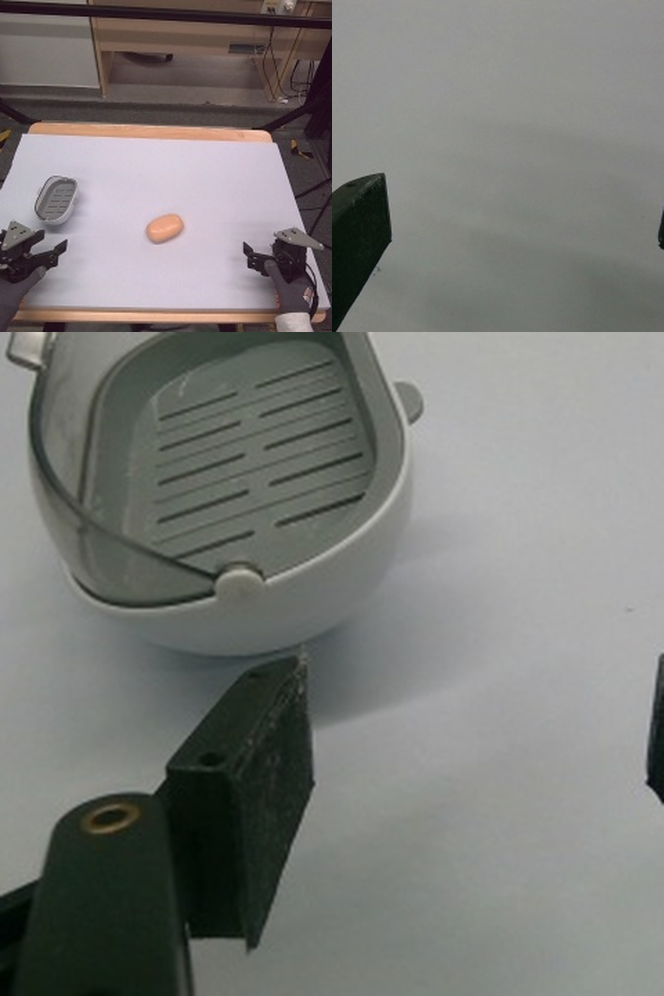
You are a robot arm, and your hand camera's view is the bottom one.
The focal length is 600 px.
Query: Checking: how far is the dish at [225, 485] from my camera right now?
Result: 6.8 in
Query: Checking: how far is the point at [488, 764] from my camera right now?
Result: 6.0 in
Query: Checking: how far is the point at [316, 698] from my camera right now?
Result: 6.6 in
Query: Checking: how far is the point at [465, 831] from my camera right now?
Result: 5.6 in
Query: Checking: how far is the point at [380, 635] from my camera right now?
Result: 7.1 in
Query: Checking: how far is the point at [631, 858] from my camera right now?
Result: 5.3 in
